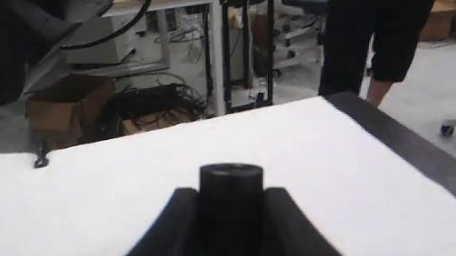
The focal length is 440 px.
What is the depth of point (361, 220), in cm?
54.9
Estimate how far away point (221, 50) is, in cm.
205.9
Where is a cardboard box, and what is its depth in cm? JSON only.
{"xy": [63, 112], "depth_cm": 204.8}
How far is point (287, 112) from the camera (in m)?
0.819
